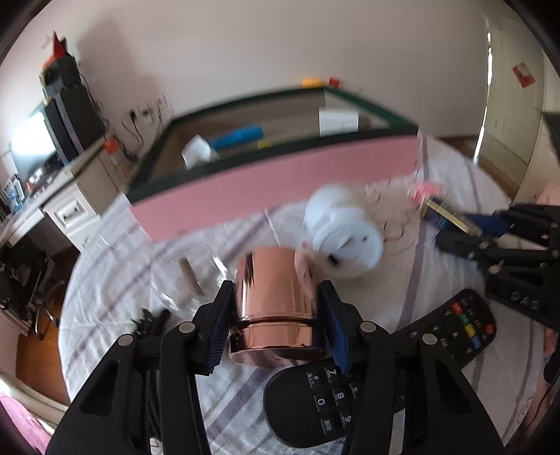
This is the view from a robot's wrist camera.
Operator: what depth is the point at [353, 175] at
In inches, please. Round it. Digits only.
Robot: 7
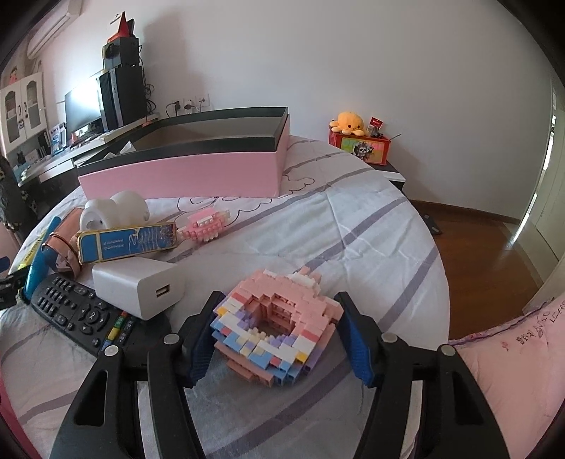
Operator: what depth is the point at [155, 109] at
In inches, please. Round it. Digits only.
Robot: 42
